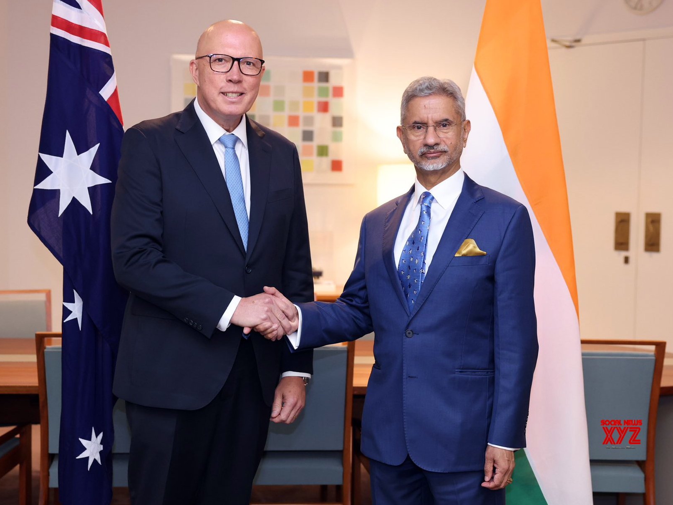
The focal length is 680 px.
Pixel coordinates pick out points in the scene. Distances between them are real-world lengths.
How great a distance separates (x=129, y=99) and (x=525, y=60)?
11.8ft

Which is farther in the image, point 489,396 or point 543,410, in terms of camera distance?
point 543,410

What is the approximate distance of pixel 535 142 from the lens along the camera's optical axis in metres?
2.15

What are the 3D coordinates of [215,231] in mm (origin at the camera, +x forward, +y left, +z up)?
(1795, 320, 55)

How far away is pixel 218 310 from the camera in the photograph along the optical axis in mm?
1709

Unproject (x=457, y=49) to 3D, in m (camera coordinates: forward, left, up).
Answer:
(5.25, -0.93, 1.55)

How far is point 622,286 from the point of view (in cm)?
499

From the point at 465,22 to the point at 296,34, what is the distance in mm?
1294

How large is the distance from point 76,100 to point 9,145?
311 cm

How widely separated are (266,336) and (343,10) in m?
3.92

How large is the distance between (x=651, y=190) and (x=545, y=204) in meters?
3.15

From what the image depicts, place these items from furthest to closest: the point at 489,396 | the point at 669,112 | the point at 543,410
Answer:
the point at 669,112 → the point at 543,410 → the point at 489,396

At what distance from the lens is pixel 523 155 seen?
2159 mm

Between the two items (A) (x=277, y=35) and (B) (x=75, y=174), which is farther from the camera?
(A) (x=277, y=35)

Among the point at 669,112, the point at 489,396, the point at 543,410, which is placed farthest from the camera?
the point at 669,112

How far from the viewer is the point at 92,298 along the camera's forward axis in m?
2.15

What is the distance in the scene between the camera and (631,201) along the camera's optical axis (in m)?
4.94

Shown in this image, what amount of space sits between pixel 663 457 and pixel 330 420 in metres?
1.34

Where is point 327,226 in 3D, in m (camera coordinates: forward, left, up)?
(5.28, 0.07, 0.20)

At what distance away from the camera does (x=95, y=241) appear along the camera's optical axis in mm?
2199

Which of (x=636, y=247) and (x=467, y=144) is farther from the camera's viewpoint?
(x=636, y=247)

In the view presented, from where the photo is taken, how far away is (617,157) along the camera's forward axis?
496 cm

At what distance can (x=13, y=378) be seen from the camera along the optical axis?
2.51 meters
